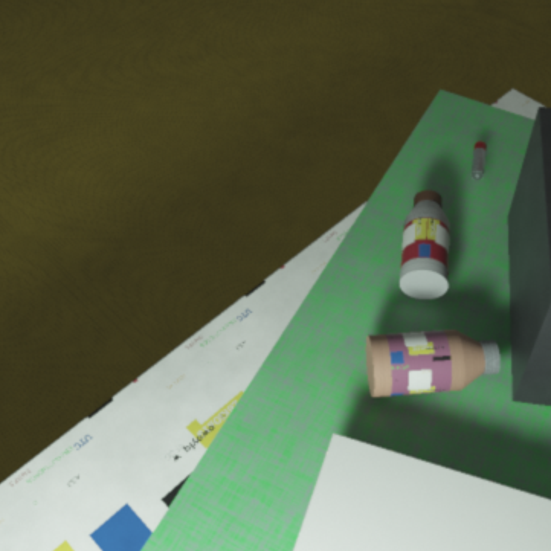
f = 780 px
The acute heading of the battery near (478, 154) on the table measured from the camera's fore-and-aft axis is 16°.
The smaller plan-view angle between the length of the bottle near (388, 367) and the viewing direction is 90°.
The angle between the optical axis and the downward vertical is 37°.
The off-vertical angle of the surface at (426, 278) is 1°.
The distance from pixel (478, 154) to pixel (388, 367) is 0.323 m.
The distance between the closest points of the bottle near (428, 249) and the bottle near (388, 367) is 0.055 m.
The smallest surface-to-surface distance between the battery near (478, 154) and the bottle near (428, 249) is 0.071 m.
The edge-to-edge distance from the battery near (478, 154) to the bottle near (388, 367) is 0.229 m.
